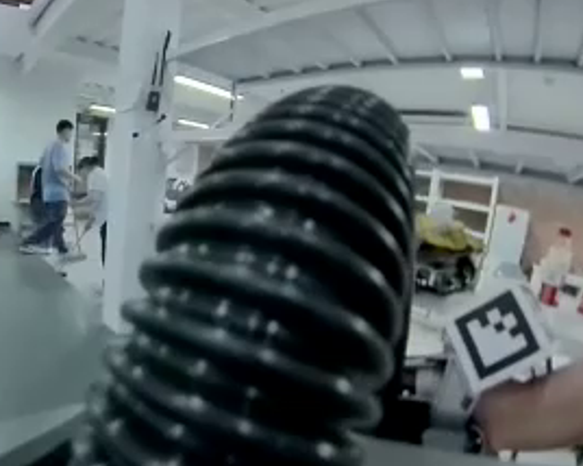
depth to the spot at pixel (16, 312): 59.6 in
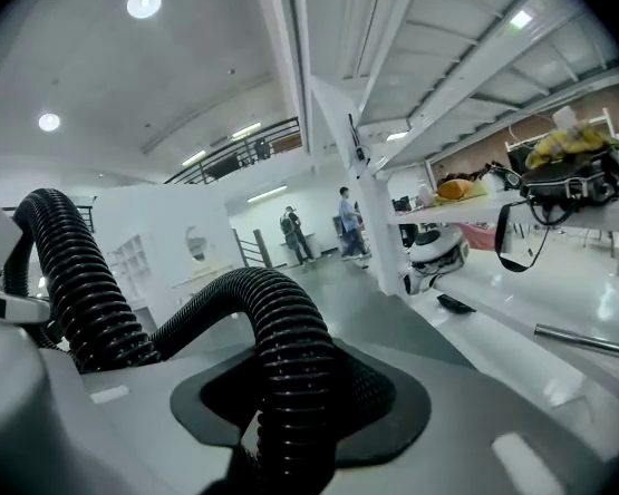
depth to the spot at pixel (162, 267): 95.6 in
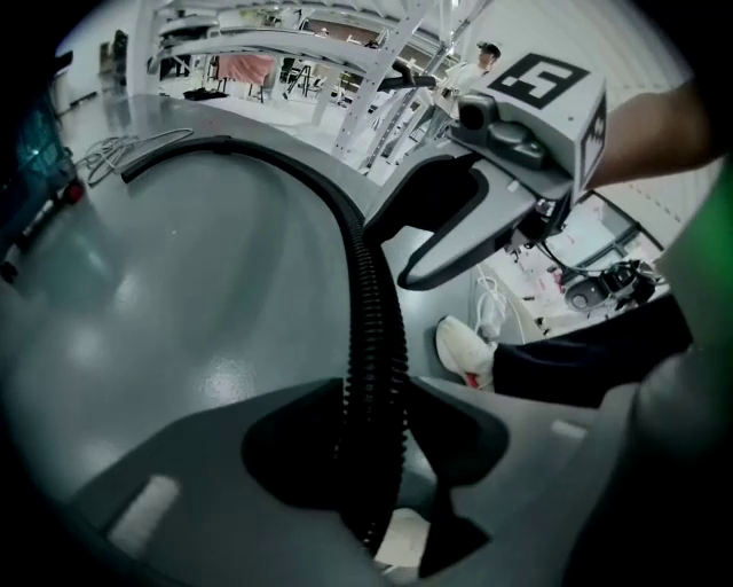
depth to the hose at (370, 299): 4.0 in
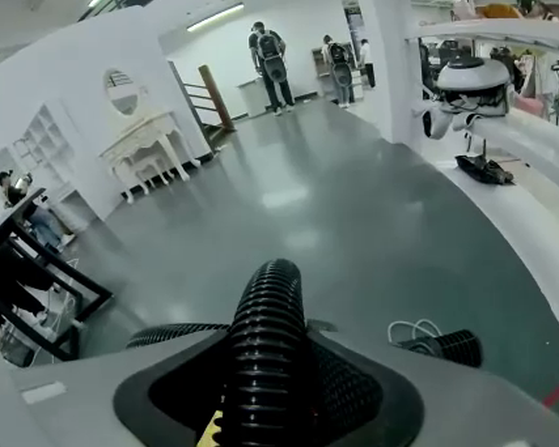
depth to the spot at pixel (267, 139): 90.6 in
